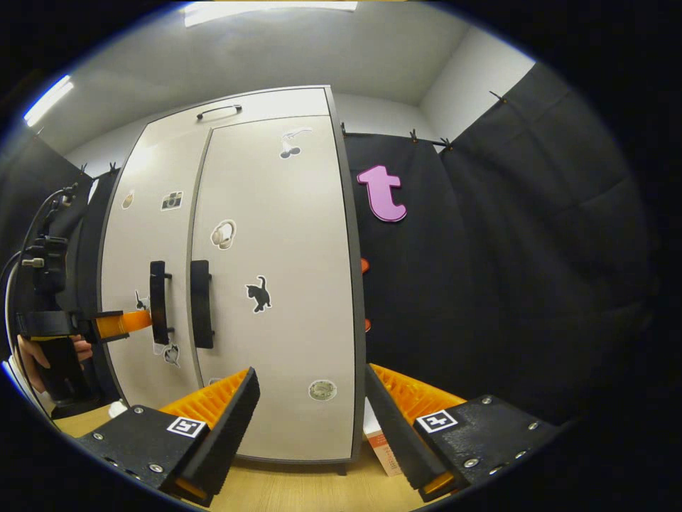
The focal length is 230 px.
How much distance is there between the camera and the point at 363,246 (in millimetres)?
819

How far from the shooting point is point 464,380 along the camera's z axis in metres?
0.736

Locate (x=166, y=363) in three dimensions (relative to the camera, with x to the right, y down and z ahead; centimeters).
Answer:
(-29.8, 21.7, 26.7)

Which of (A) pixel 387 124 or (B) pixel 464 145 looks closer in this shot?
(B) pixel 464 145

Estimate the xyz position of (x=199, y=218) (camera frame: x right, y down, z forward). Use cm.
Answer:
(-23.7, -7.5, 32.7)

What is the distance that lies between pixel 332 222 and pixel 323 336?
0.655 ft

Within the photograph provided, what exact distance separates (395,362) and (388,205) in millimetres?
665

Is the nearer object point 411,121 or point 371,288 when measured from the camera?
point 371,288

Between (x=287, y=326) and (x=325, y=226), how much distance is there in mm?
183

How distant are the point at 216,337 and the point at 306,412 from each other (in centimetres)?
20.7

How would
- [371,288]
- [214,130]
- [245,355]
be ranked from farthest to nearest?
[371,288] > [214,130] > [245,355]

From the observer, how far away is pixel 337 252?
34.5 centimetres

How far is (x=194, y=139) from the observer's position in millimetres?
360

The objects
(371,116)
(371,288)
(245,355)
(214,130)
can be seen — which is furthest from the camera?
(371,116)

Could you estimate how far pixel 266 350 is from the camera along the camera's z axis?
0.302 meters

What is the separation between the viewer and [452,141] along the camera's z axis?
3.032 ft

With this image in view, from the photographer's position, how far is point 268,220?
13.44 inches

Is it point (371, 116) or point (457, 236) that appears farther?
point (371, 116)

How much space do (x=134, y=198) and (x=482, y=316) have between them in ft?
3.920

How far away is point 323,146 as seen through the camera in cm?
38.4

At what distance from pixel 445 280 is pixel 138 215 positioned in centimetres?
97.4

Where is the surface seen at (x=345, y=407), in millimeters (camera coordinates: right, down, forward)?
(19, 281, 295)

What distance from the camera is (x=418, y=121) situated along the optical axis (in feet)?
5.289
